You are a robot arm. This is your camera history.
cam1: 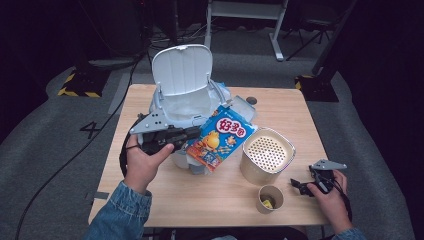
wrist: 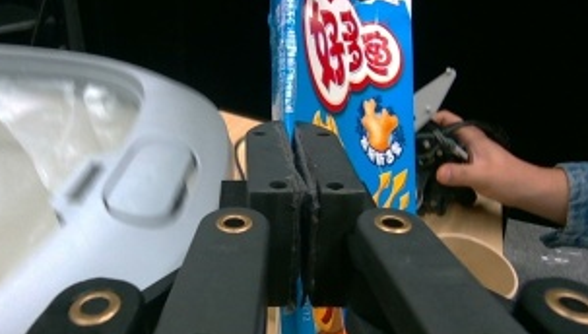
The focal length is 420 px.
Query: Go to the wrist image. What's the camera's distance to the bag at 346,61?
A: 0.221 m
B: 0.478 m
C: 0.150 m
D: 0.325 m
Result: C
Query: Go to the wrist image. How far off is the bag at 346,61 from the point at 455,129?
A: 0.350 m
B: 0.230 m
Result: A
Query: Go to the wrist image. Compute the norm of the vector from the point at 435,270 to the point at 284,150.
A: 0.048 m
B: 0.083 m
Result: A
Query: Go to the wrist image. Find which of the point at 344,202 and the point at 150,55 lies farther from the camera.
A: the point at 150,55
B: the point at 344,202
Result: A
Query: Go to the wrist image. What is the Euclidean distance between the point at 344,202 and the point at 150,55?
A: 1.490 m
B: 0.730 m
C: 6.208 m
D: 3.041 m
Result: A
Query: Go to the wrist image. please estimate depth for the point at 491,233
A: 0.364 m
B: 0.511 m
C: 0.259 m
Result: B
